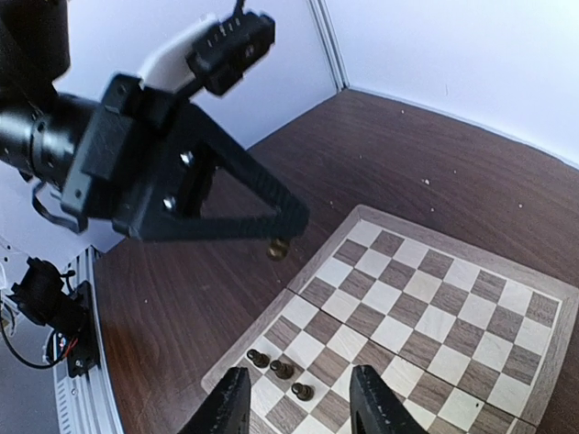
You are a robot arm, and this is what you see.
<question>The point at column 267, row 160 is how far from the camera? [inches] A rough figure will do. Digits only.</question>
<answer>23</answer>
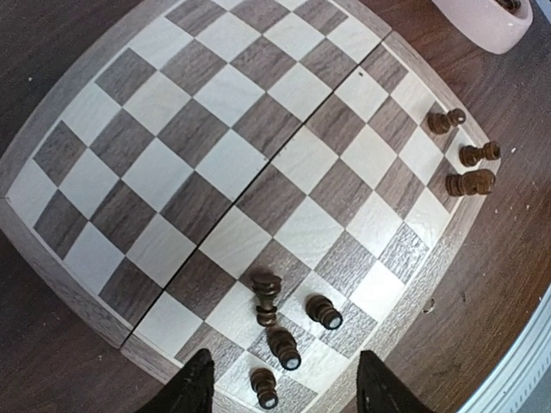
<question>The point at column 145, row 358 is how far from the camera? [inches] A rough figure will do. Digits only.</question>
<answer>6</answer>
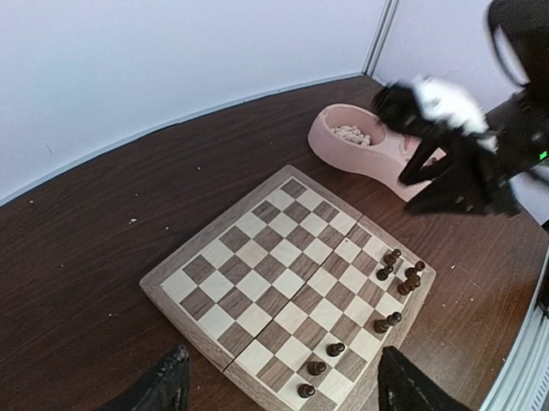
<question>The point at column 220, row 203 is how far from the camera? [inches] A rough figure will do. Digits only.</question>
<answer>17</answer>
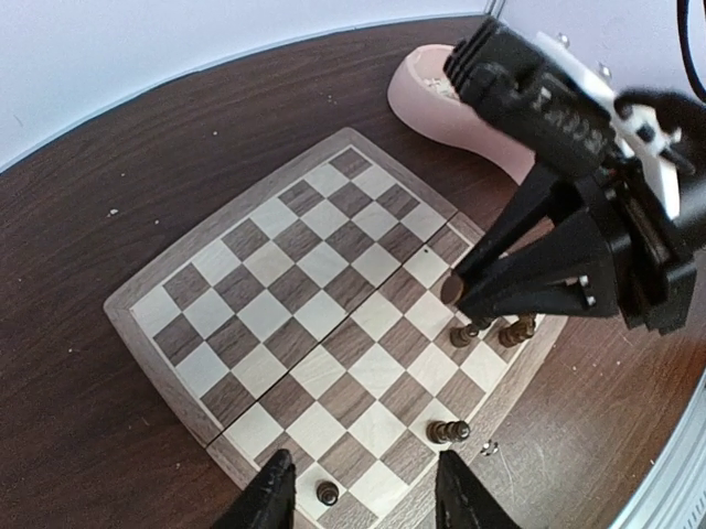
<question>The point at column 414, row 38 is how far from the camera? [inches] A rough figure will do. Digits only.</question>
<answer>20</answer>
